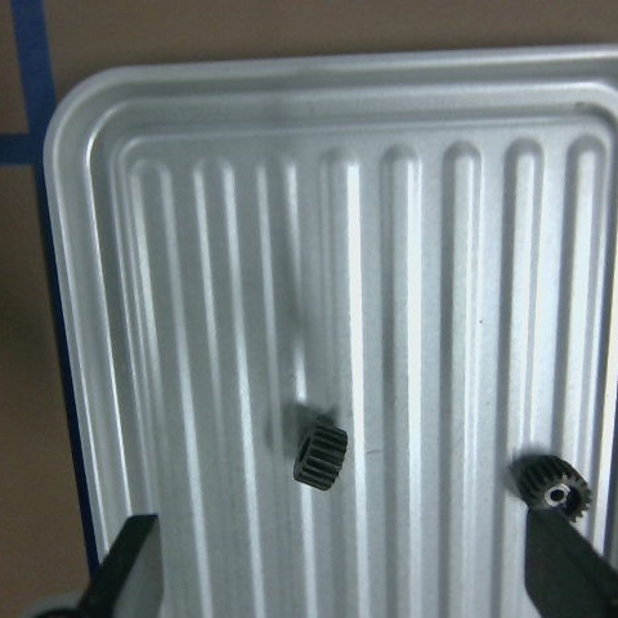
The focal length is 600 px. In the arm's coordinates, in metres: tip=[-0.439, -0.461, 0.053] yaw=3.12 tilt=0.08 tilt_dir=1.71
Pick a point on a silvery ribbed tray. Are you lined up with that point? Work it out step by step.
Silvery ribbed tray: at (74, 129)
Going straight down, the gripper lands at: (330, 463)
Offset right in the picture ≈ -0.076 m
Offset up in the picture ≈ 0.109 m
Picture right, in the arm's axes = (cos(yaw), sin(yaw)) = (cos(3.12), sin(3.12)) = (-1.000, 0.022)
Picture up, in the arm's axes = (-sin(yaw), cos(yaw)) = (-0.022, -1.000)
Move = offset right × picture right + offset up × picture up = -0.076 × (-1.000, 0.022) + 0.109 × (-0.022, -1.000) = (0.074, -0.111) m
New position = tip + move = (-0.439, -0.461) + (0.074, -0.111) = (-0.365, -0.572) m
Length of the move = √(0.074² + (-0.111)²) = 0.133 m
Lined up (within 0.02 m)? 0.133 ≥ 0.02, so no
